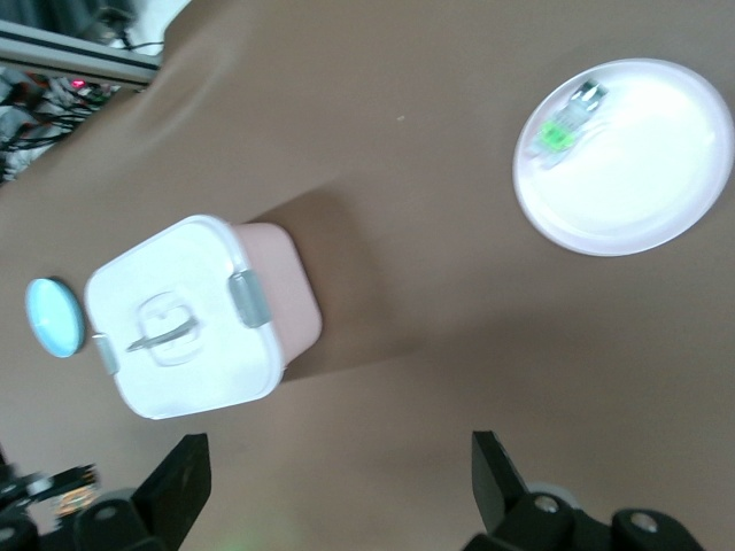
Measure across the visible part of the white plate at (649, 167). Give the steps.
Real size ~ 18.2 cm
Opposite edges: (582, 73), (666, 240)
Size in the image = sqrt((666 - 582)**2 + (240 - 73)**2) = 187 px
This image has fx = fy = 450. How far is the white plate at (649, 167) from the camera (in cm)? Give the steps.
Distance = focal length * real size / size in the image = 450 * 18.2 / 187 = 43.8 cm
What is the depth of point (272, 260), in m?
0.583
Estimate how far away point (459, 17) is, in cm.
48.2
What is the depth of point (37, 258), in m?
1.008
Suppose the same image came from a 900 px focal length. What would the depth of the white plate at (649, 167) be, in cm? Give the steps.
Distance = focal length * real size / size in the image = 900 * 18.2 / 187 = 87.6 cm
